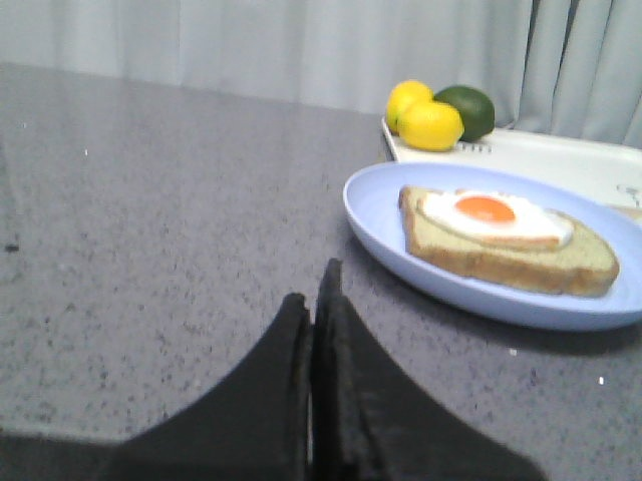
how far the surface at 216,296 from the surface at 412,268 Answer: roughly 11.1 cm
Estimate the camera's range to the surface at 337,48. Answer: Approximately 73.6 cm.
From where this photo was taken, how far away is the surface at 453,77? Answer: I'd say 75.8 cm.
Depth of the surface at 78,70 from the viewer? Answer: I'd estimate 74.8 cm.
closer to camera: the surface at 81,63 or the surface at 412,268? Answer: I'd say the surface at 412,268.
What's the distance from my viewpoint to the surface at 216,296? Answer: The depth is 27.3 cm.
